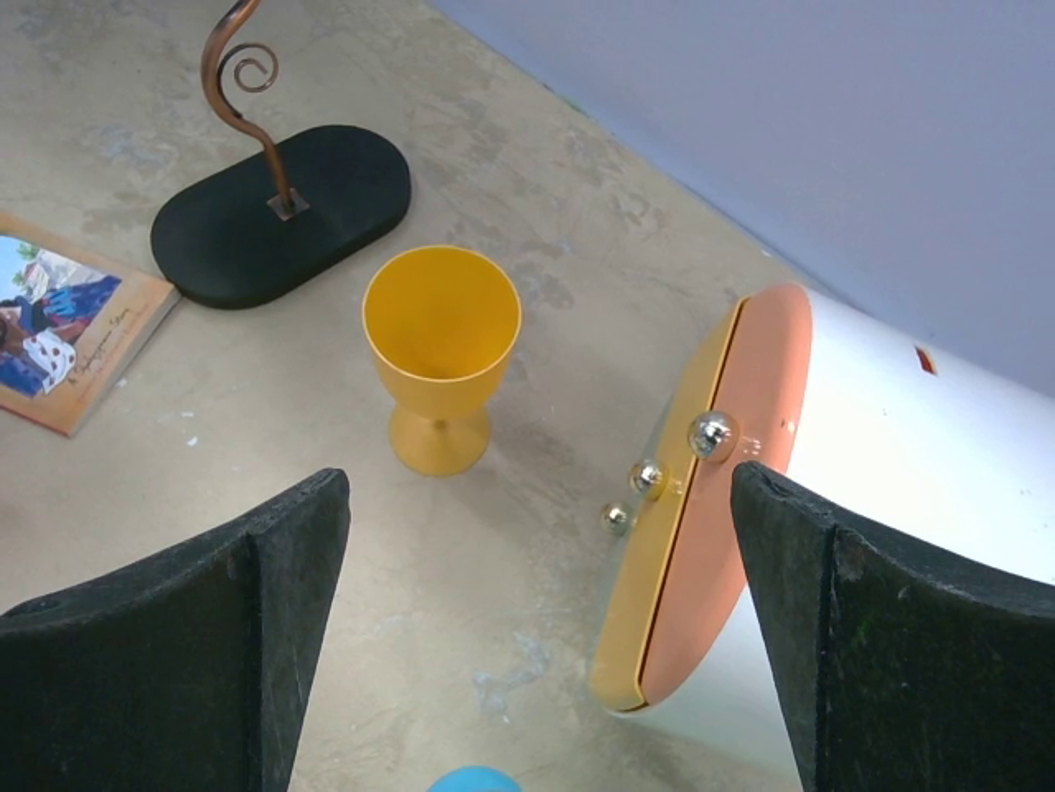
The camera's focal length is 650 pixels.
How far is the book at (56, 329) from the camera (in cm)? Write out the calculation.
True size ≈ 13.3 cm
Opposite edges: (21, 414), (89, 253)
Size in the image = √((89 − 21)² + (414 − 253)²) = 175 px
Distance = focal length × true size ÷ size in the image = 650 × 13.3 ÷ 175 = 49.4 cm
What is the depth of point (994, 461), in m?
0.252
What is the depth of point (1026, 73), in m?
0.422
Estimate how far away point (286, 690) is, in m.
0.113
